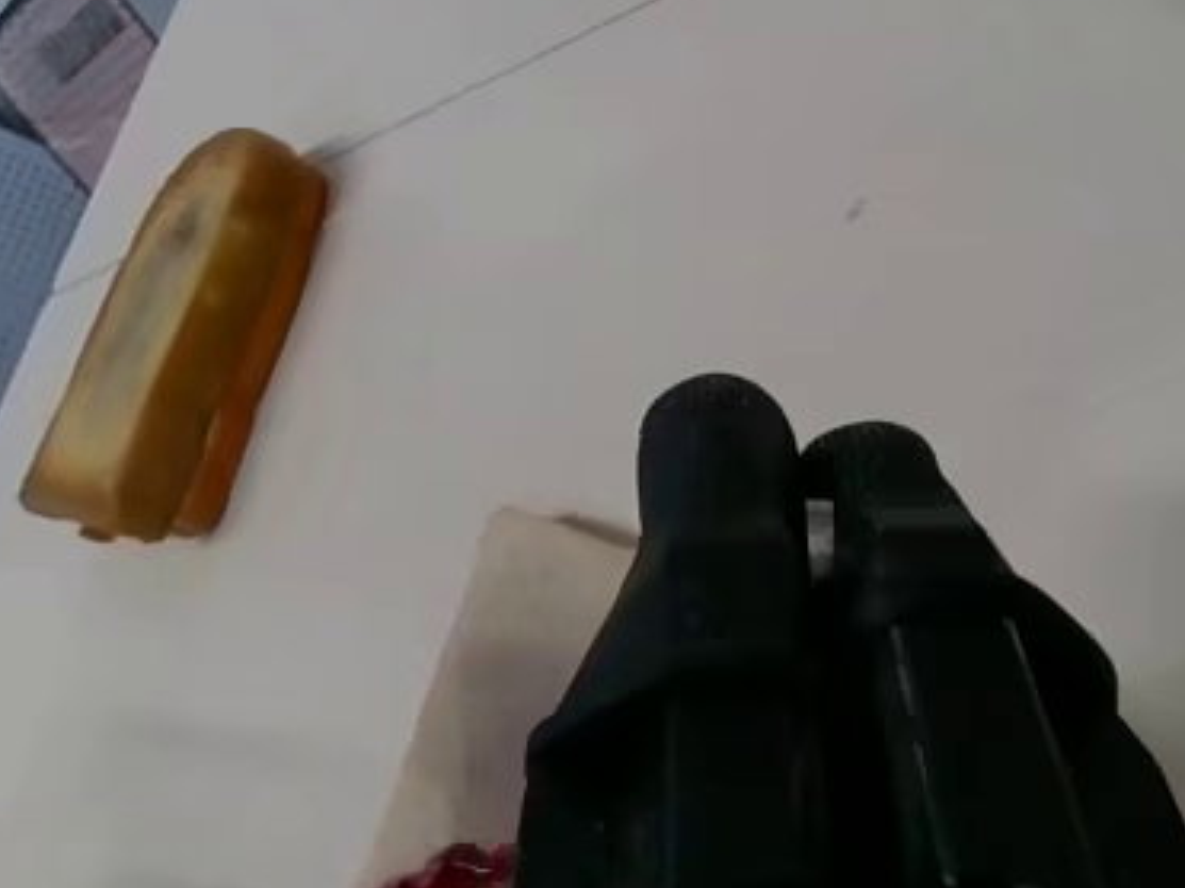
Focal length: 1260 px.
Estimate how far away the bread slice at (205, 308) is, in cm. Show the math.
Actual size ~ 13.6 cm
Edges: (106, 536), (278, 144)
Size in the image = sqrt((278 - 106)**2 + (536 - 144)**2) = 428 px
Depth = focal length * actual size / size in the image = 1260 * 13.6 / 428 = 40.0 cm
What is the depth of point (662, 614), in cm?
6.9
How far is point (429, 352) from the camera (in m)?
0.320
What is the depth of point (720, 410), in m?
0.093
